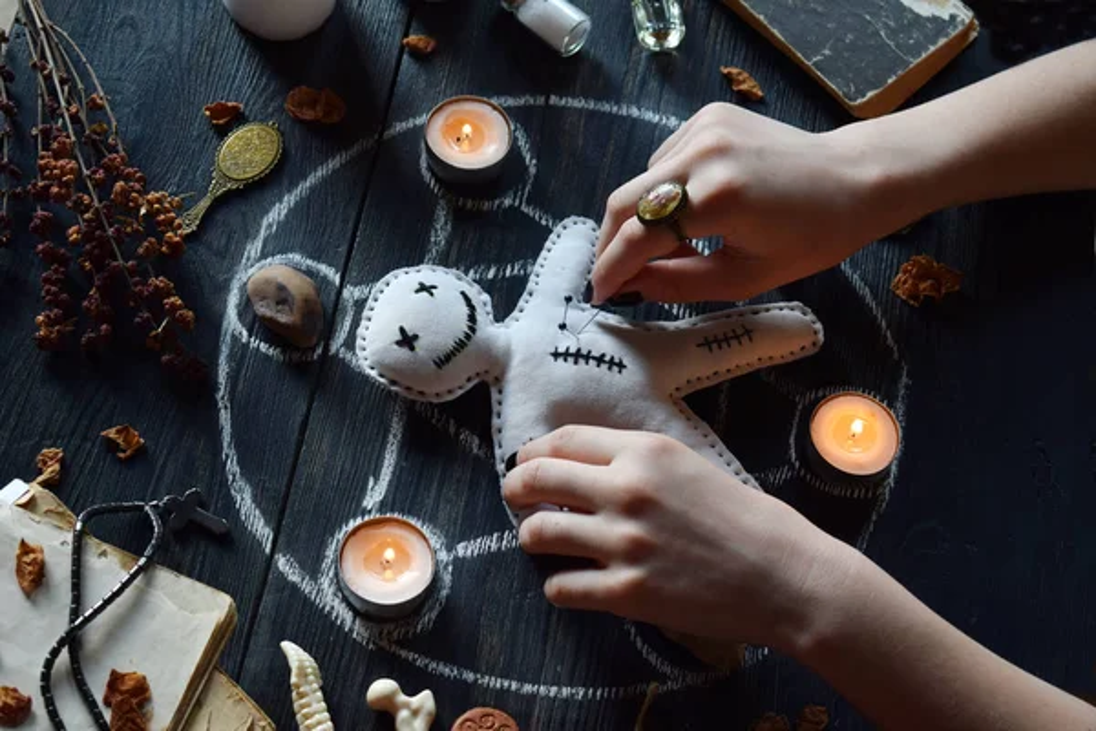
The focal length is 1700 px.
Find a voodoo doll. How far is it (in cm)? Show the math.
Position in the image: (569, 349)
Endpoints: (360, 331), (810, 353)
Apparent span = √((810 − 360)² + (353 − 331)²) = 451 px
Actual span ≈ 18.3 cm
Distance from the camera = focal length × actual span / apparent span = 1700 × 18.3 / 451 = 69.0 cm
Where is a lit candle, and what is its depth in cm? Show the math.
Position in the image: (386, 567)
Endpoints: (382, 618), (388, 518)
Apparent span = √((388 − 382)² + (618 − 518)²) = 100 px
Actual span ≈ 4.0 cm
Distance from the camera = focal length × actual span / apparent span = 1700 × 4.0 / 100 = 68.0 cm
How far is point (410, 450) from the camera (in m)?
0.70
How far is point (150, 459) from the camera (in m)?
0.69
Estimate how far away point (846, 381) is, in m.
0.72
